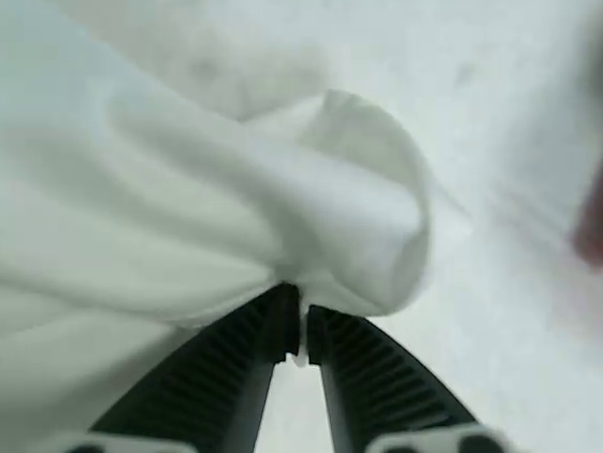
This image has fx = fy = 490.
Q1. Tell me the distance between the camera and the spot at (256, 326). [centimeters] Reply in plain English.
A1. The spot at (256, 326) lies at roughly 12.2 centimeters from the camera.

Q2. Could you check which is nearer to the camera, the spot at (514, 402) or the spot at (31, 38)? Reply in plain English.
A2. In this photo, of the spot at (514, 402) and the spot at (31, 38), the one closer to the camera is the spot at (31, 38).

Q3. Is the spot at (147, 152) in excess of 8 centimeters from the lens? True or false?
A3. true

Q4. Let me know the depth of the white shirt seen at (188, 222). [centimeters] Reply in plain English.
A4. Along the camera's viewing axis, the white shirt seen at (188, 222) is 12.9 centimeters out.

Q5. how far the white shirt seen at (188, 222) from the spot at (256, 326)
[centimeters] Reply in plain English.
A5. As the crow flies, the white shirt seen at (188, 222) to the spot at (256, 326) is 3.3 centimeters.

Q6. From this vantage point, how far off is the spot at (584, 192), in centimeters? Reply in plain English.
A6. In this image, the depth of the spot at (584, 192) is roughly 13.8 centimeters.

